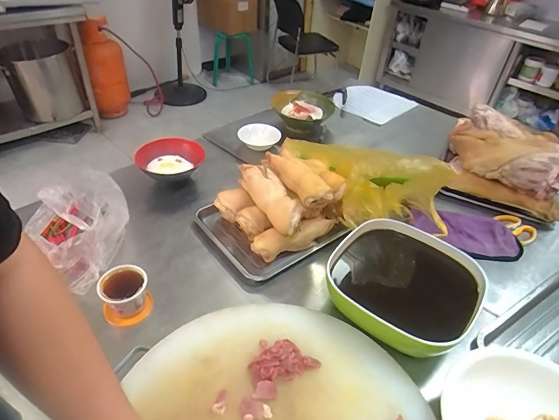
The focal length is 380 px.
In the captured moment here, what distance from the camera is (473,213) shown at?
3.187 ft

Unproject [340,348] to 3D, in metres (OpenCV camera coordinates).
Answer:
(0.098, 0.225, 0.616)

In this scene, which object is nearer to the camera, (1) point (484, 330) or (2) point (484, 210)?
(1) point (484, 330)

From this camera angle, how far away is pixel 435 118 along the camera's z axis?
1370 millimetres

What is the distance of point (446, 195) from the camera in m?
1.022

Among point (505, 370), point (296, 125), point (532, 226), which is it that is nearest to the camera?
point (505, 370)

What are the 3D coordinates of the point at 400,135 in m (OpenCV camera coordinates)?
(0.410, -0.254, 1.289)

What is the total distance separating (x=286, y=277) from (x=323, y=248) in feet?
0.381

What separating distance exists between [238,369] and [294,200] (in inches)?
13.20

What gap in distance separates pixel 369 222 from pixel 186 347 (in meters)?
0.431

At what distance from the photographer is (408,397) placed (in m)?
0.554

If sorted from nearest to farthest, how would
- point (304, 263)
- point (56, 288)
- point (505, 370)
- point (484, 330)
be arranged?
point (56, 288)
point (505, 370)
point (484, 330)
point (304, 263)

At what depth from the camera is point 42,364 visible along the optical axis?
0.375 metres

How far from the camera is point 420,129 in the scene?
1283mm

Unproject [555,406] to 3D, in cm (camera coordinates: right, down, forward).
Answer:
(39.8, 28.3, 55.0)

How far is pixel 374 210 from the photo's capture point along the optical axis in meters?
0.871

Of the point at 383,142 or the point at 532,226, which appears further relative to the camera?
the point at 383,142

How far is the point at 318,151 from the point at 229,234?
324 mm

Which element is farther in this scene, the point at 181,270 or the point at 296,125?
the point at 296,125

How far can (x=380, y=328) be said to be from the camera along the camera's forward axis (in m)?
0.613

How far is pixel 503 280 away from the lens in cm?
79.3

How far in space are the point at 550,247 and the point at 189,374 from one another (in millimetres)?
849

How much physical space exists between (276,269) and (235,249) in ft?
0.338
